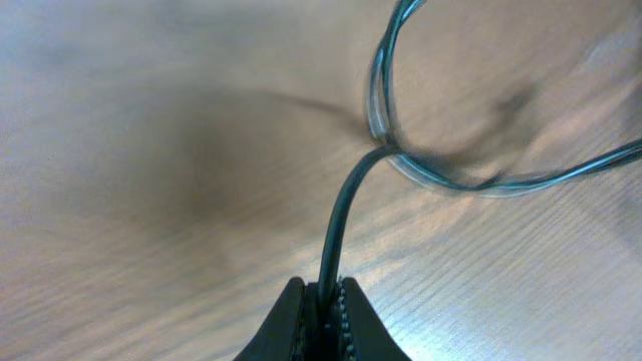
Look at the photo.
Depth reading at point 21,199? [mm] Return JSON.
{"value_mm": 199}
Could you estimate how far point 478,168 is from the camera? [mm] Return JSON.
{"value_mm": 228}
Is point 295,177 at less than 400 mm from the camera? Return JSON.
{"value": true}
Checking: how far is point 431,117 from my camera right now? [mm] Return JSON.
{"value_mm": 233}
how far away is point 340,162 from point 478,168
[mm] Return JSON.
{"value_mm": 98}
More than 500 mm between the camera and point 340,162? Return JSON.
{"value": false}
